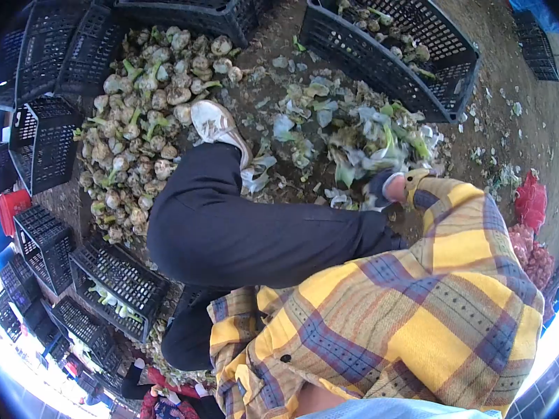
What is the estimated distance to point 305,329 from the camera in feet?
0.696

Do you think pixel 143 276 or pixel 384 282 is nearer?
pixel 384 282

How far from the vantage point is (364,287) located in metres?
0.192

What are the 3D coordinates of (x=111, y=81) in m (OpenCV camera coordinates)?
(-0.551, -0.409, 0.436)

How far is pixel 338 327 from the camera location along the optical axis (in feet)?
0.583

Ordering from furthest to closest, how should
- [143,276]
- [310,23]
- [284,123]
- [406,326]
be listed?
[143,276]
[284,123]
[310,23]
[406,326]

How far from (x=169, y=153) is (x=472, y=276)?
0.711 meters

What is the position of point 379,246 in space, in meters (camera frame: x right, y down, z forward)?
(0.163, 0.062, 0.319)

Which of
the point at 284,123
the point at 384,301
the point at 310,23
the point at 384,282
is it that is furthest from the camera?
the point at 284,123

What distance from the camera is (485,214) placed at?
0.184 m

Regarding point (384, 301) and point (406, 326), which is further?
point (384, 301)

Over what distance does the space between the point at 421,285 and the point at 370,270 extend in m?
0.075

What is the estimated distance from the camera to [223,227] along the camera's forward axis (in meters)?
0.226

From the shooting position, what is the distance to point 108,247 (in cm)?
69.8

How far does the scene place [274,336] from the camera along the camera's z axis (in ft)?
0.809

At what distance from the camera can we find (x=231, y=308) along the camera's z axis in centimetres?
38.2

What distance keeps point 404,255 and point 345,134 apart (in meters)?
0.438

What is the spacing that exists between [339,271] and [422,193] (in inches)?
9.64

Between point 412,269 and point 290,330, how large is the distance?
0.161 meters

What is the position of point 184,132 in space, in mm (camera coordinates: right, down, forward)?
(-302, -240, 598)

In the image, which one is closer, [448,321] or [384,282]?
[448,321]

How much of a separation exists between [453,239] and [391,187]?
0.829 feet

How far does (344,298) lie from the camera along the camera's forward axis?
0.198m
